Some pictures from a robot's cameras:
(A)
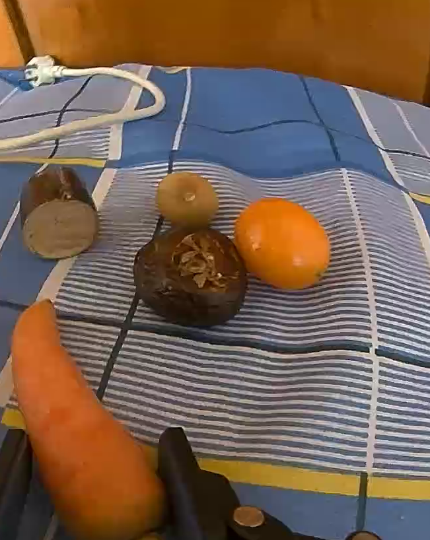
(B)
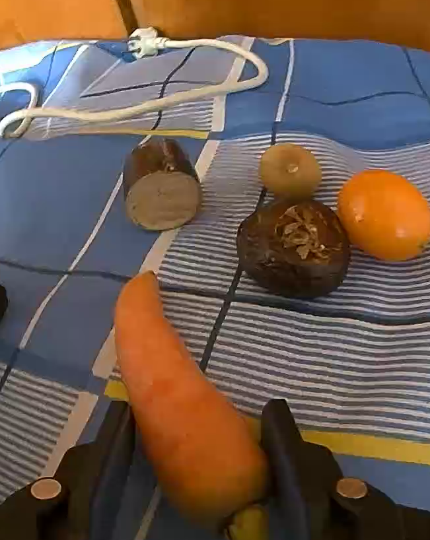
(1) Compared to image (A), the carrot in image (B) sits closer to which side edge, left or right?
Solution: right
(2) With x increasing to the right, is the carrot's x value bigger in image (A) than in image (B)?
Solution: no
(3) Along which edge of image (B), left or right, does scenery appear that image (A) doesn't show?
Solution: left
